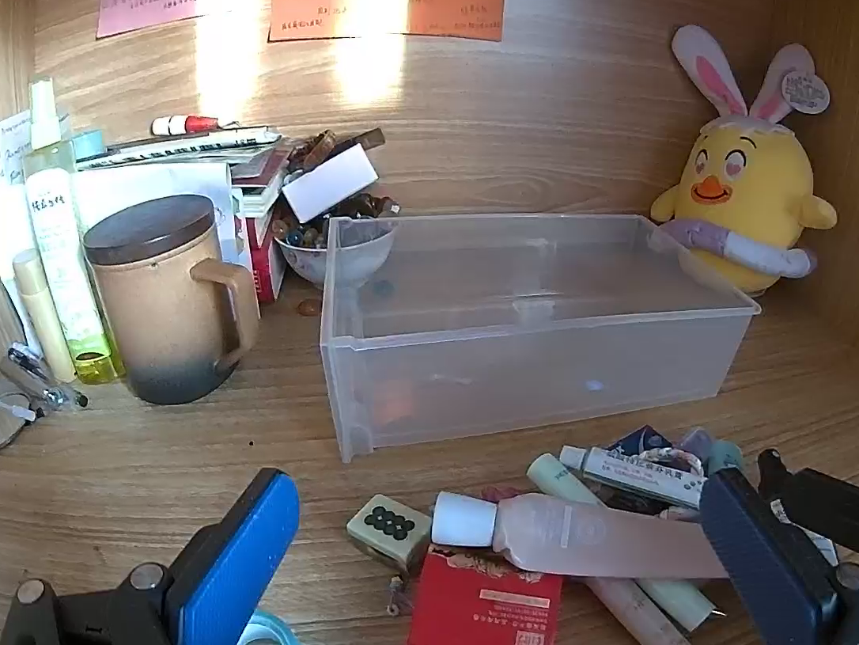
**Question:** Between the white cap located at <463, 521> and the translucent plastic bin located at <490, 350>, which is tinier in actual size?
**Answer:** the white cap

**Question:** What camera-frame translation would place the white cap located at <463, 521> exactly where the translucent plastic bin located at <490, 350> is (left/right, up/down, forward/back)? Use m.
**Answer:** 0.009 m right, 0.063 m up, 0.059 m forward

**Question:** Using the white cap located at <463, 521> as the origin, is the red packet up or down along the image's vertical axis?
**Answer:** down

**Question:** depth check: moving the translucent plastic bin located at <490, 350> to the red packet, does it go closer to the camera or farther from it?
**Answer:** closer

